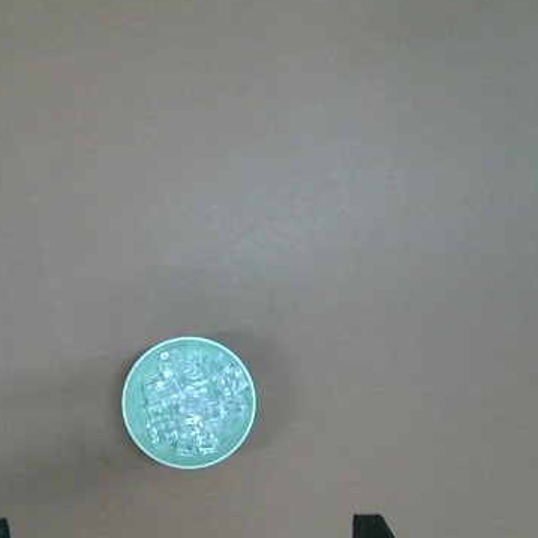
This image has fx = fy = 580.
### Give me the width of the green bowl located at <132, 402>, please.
14 cm

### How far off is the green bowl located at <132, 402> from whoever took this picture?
60 cm

